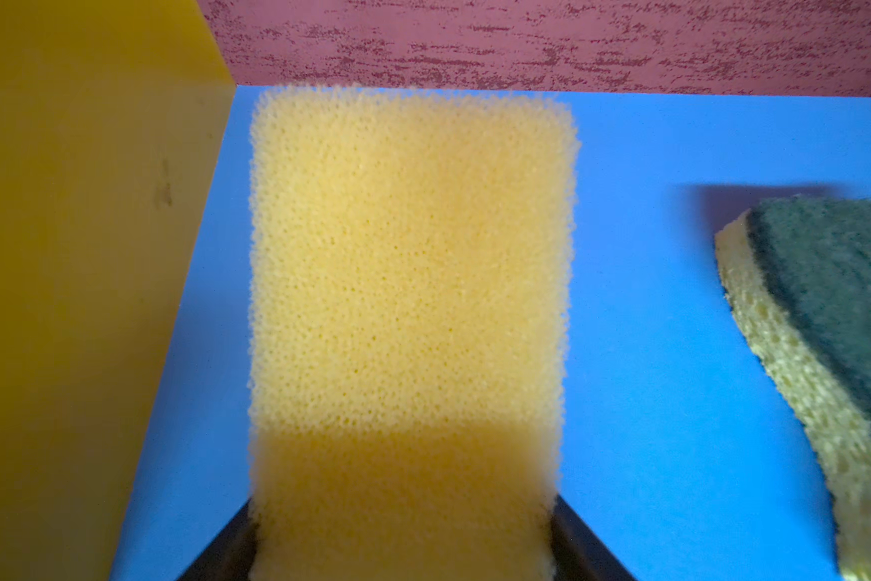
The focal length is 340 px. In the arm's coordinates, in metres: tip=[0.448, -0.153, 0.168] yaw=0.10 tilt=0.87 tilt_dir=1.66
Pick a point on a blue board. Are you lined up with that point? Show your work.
Blue board: pixel (654, 312)
Going straight down, the gripper lands at: (403, 485)
Gap right in the picture ≈ 0.094 m
Gap up in the picture ≈ 0.054 m
Picture right, in the arm's axes = (cos(yaw), sin(yaw)) = (cos(0.10), sin(0.10)) = (0.995, 0.100)
Picture up, in the arm's axes = (-sin(yaw), cos(yaw)) = (-0.100, 0.995)
Move = gap right * picture right + gap up * picture up = 0.094 * (0.995, 0.100) + 0.054 * (-0.100, 0.995) = (0.088, 0.063) m
Target = tip + move = (0.448, -0.153) + (0.088, 0.063) = (0.536, -0.090) m
Length of the move = sqrt(0.088^2 + 0.063^2) = 0.108 m
Lined up (within 0.02 m)? 0.108 >= 0.02, so no
